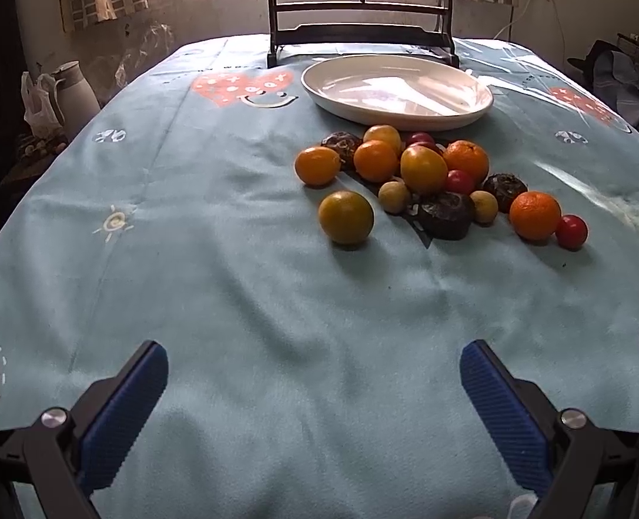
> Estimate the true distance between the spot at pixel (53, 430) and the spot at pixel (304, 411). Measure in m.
0.132
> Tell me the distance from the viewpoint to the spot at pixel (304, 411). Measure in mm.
173
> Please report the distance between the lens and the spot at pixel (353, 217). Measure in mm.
246
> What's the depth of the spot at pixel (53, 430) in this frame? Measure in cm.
5.8
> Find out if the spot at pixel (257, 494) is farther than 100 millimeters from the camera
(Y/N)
Y
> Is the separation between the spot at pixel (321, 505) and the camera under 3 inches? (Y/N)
N
